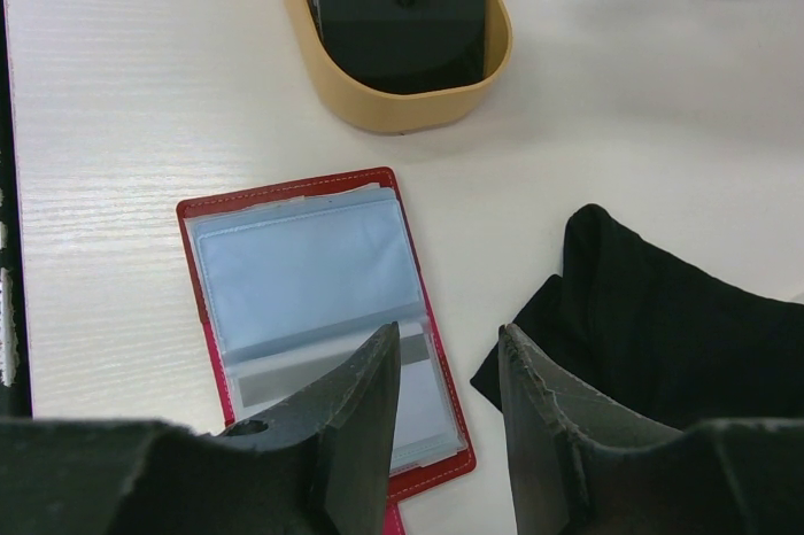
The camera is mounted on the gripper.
In this shot, which object is farther from the gripper's fingertips, the red card holder at (414, 481) or the black cloth at (697, 350)?

the black cloth

Is the tan tray at (379, 111) positioned within 0.01 m of the gripper's forward line of sight? Return a boolean.

false

If the gripper moves 0.3 m straight forward, do its fingertips undershoot the position level with the tan tray at (379, 111)? Return a boolean.

false

